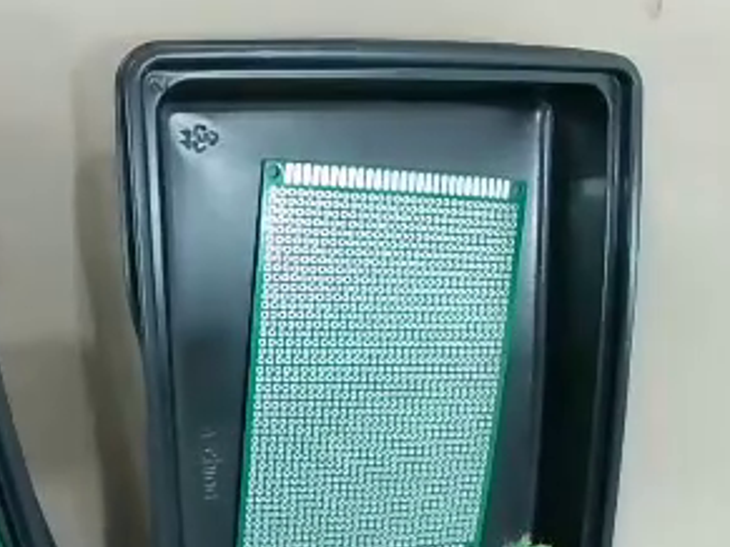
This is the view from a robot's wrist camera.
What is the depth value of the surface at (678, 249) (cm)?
29.4 cm
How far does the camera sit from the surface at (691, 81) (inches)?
11.2 in
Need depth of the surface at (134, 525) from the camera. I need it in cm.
23.7 cm
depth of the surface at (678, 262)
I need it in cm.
29.5 cm
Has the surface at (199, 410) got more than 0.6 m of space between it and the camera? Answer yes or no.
no
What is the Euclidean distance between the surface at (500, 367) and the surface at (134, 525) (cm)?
11.7 cm
